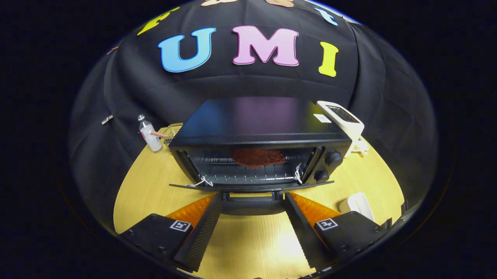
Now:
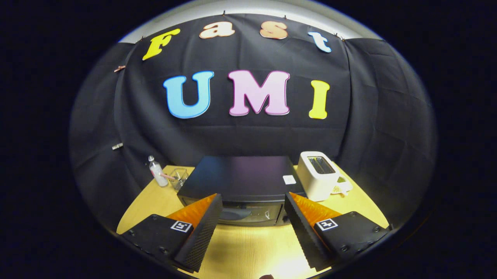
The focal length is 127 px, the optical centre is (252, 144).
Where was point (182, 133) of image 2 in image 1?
[178, 88]
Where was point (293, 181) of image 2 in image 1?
[327, 120]
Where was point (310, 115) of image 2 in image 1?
[320, 71]
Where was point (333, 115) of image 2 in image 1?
[342, 76]
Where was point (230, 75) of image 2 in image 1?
[234, 29]
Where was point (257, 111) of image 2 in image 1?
[264, 60]
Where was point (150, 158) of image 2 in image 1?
[140, 117]
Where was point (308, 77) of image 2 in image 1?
[317, 38]
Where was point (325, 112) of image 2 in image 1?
[334, 71]
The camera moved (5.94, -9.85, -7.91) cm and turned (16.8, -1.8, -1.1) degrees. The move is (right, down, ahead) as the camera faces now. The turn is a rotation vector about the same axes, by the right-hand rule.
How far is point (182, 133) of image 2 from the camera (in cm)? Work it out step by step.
In image 1: (178, 88)
Lens distortion: too large to triangulate
Depth by eye ≈ 70.9 cm
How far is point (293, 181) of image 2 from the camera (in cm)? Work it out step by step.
In image 1: (327, 120)
Lens distortion: too large to triangulate
Depth by eye ≈ 31.1 cm
